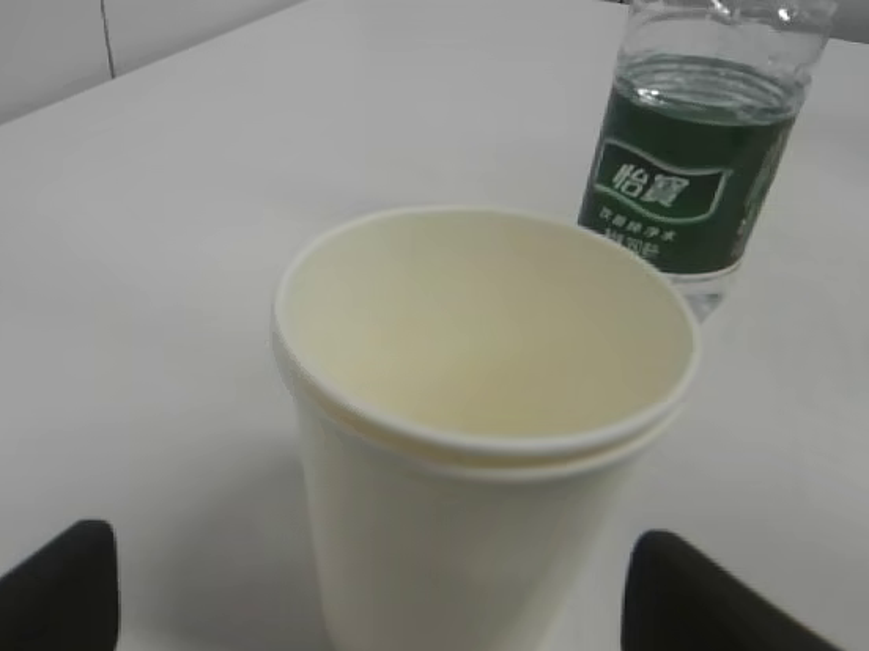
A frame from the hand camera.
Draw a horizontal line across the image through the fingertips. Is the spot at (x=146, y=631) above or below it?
below
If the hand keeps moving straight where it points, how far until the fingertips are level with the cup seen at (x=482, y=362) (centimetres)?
5.6 cm
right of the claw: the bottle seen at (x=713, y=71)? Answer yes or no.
yes
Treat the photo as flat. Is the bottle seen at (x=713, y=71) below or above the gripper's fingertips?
above
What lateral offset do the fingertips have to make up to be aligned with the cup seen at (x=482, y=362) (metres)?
0.023 m right
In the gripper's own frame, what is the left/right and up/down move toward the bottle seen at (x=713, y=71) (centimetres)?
10.2 cm right; 6.7 cm up
